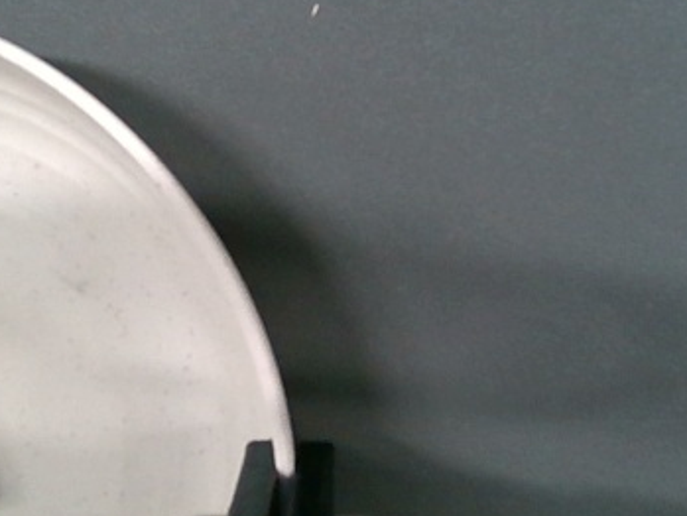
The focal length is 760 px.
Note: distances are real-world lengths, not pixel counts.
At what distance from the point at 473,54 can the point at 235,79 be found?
0.051 metres

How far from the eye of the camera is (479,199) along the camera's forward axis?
0.161 m

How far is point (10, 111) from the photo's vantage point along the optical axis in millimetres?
157

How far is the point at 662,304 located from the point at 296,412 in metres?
0.085

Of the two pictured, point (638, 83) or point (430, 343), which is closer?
point (638, 83)

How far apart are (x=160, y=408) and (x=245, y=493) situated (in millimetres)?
45

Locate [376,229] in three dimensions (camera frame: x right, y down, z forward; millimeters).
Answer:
(7, -6, 167)

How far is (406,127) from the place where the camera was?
6.31 inches

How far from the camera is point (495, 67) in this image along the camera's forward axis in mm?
154

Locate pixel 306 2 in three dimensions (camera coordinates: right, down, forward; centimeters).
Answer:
(-0.8, -5.3, 15.7)

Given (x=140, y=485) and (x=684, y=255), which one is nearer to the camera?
(x=684, y=255)

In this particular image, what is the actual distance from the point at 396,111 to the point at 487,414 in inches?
2.76

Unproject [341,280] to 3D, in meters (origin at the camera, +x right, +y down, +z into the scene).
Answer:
(0.000, 0.005, 0.171)

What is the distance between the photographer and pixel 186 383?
17.3 cm

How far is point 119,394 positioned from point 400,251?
75mm

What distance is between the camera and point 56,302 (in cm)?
17.6

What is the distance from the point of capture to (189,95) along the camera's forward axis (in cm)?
16.7

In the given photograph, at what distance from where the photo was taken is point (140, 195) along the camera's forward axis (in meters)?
0.159

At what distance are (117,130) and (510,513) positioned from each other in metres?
0.121

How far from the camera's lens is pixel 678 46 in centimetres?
14.7

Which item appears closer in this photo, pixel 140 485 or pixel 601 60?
pixel 601 60
